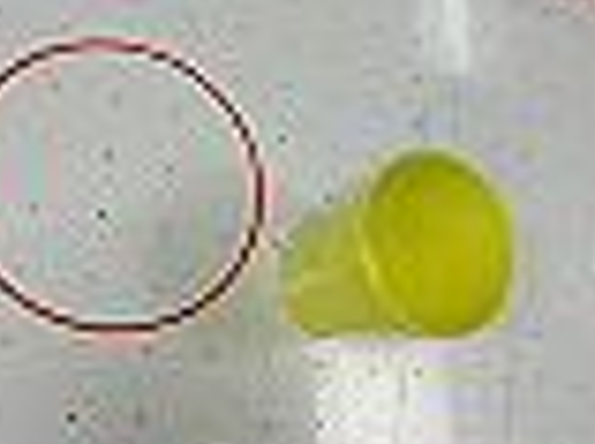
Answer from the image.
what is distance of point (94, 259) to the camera 0.277 metres.
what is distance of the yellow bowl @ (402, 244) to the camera 0.312 metres.
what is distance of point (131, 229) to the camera 0.286 metres.
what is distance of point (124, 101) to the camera 0.298 metres.
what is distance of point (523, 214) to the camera 0.382 metres.
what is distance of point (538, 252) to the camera 0.380 metres.
